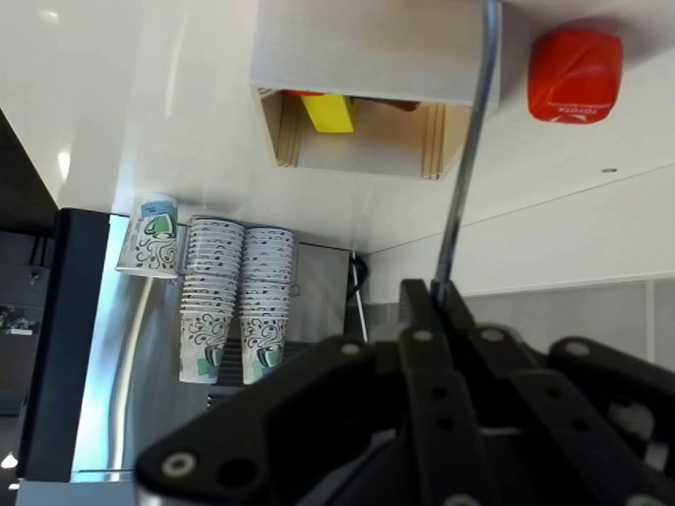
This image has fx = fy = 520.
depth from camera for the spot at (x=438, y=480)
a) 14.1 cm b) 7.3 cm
b) 7.3 cm

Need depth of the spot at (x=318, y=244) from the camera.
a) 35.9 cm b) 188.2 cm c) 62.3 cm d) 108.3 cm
d) 108.3 cm

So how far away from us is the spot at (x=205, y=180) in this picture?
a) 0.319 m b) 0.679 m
b) 0.679 m

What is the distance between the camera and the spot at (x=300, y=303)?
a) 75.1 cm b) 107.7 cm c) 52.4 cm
b) 107.7 cm

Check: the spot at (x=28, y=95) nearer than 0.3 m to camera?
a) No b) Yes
a) No

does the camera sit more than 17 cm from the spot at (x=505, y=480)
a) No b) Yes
a) No

